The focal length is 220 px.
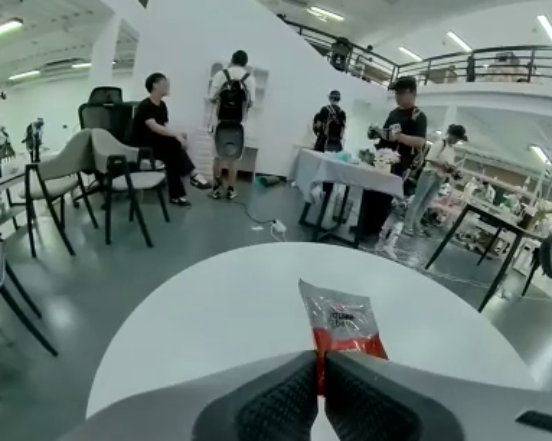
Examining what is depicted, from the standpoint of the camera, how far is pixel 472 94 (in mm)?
2998

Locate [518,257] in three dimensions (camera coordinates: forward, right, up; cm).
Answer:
(220.2, 391.6, -50.5)

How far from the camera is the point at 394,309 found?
0.289 m

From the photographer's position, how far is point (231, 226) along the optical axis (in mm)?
2123

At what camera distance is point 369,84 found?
5.249 meters

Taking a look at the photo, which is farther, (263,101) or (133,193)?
(263,101)

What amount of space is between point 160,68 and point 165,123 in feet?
5.758

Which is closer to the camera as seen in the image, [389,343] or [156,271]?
[389,343]

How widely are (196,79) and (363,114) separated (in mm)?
4398

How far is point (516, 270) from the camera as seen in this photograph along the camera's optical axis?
216.2cm

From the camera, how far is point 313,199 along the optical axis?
5.365 ft

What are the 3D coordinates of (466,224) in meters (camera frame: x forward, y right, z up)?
(3.117, 3.505, 0.014)

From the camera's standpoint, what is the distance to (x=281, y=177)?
4.498 meters

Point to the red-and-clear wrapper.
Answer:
(345, 319)

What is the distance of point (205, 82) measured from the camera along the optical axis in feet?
11.415

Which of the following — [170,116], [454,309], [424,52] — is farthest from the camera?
[424,52]

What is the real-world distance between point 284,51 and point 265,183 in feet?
8.228

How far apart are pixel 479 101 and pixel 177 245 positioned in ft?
17.671
